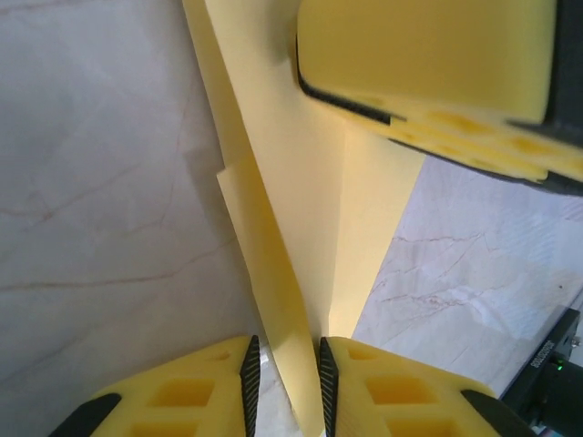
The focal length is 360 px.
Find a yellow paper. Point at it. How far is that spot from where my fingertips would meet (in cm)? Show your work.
Where the fingertips would meet: pixel (289, 354), depth ≈ 9.3 cm
Yellow paper: pixel (276, 290), depth ≈ 9.3 cm
Forward = object depth - fingertip depth = 9.3 - 9.3 = 0.0 cm
Right of the fingertips ≈ -0.3 cm
Down from the fingertips ≈ -1.7 cm
Distance = √(forward² + right² + down²) = √(0.0² + (-0.3)² + (-1.7)²) = 1.7 cm
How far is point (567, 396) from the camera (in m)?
0.298
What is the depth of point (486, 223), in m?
0.180
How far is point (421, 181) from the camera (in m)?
0.131
